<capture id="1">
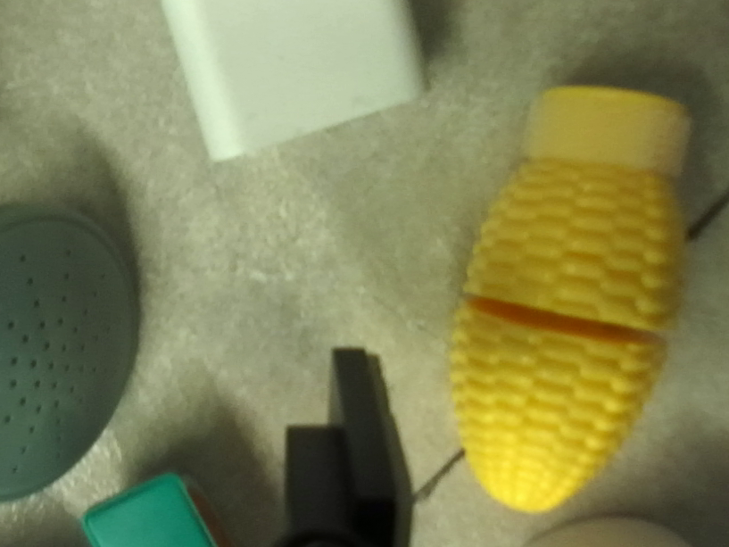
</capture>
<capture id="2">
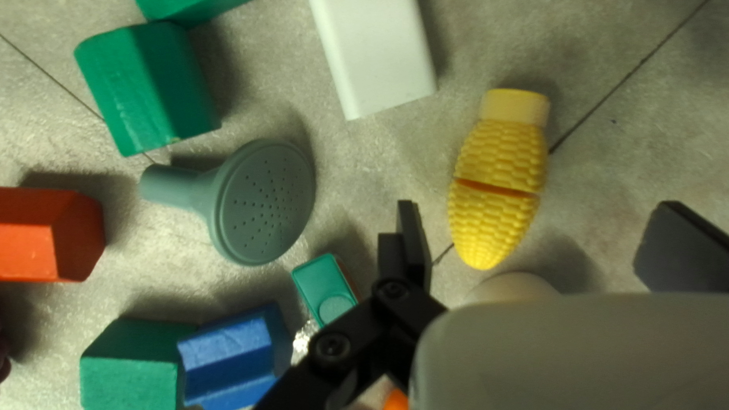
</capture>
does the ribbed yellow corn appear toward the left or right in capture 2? right
